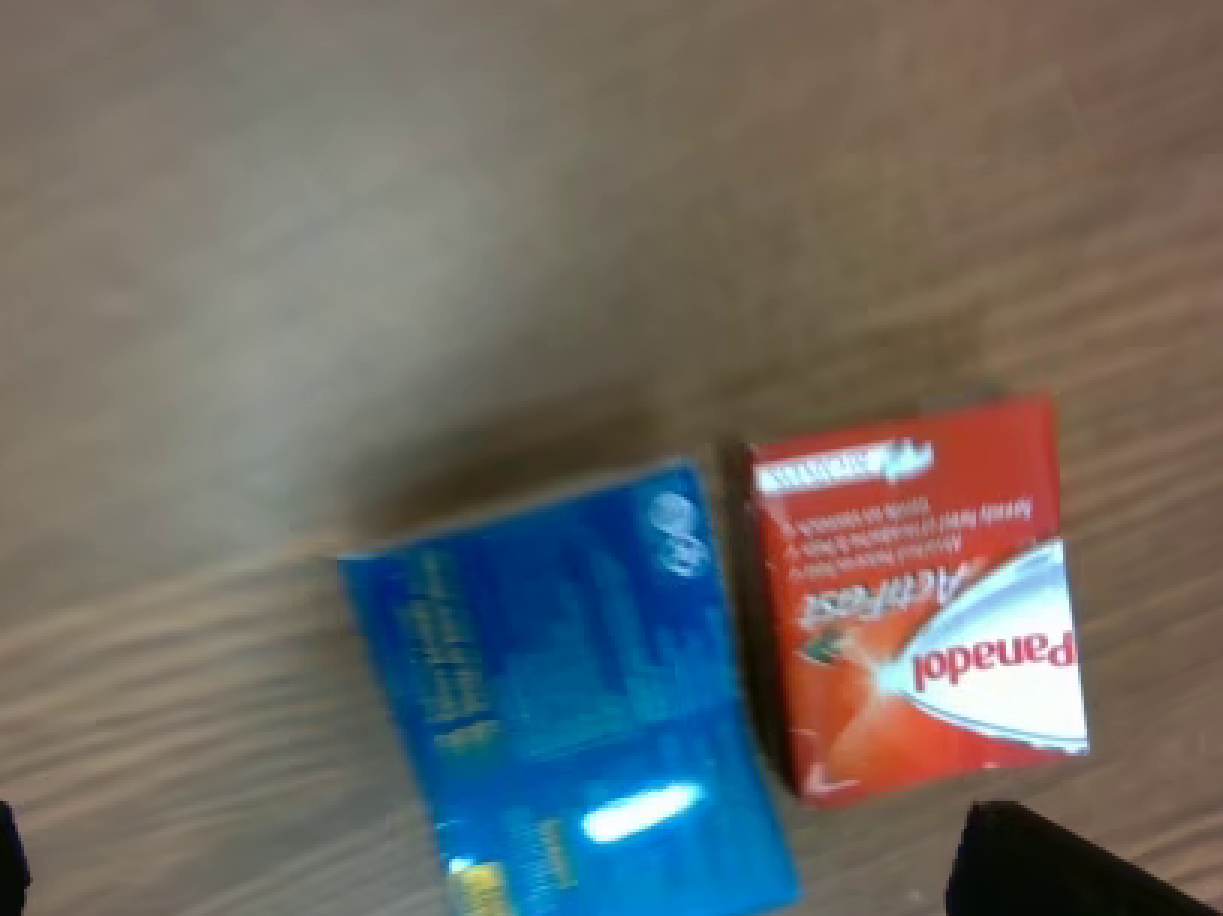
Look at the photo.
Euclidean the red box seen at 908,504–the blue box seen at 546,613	8.3 centimeters
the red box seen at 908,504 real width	6.8 centimeters
